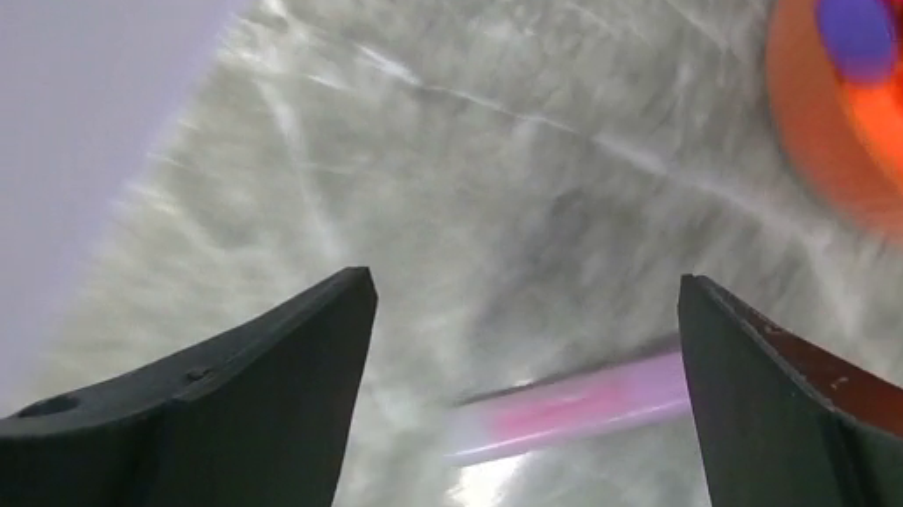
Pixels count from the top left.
Question: If a line-scan sensor read this frame column by column starting from the left edge, which would it capture first, the pink pen located at (637, 393) or the purple marker located at (856, 21)? Format: JSON
Answer: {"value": "the pink pen"}

Question: Pushing the pink pen located at (637, 393) leftward: does that bring it nearer the image centre? Format: JSON
Answer: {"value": "yes"}

Question: From the camera's view, which side of the gripper, left or right, is the same side the purple marker located at (856, 21) is on? Format: JSON
Answer: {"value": "right"}

